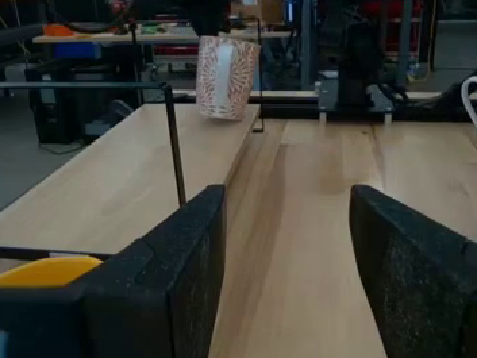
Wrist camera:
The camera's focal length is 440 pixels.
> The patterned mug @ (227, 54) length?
The physical length of the patterned mug @ (227, 54) comes to roughly 4 inches.
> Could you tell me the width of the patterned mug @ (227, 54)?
The real width of the patterned mug @ (227, 54) is roughly 3 inches.
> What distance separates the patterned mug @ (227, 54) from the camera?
The camera's distance to the patterned mug @ (227, 54) comes out to 23 inches.
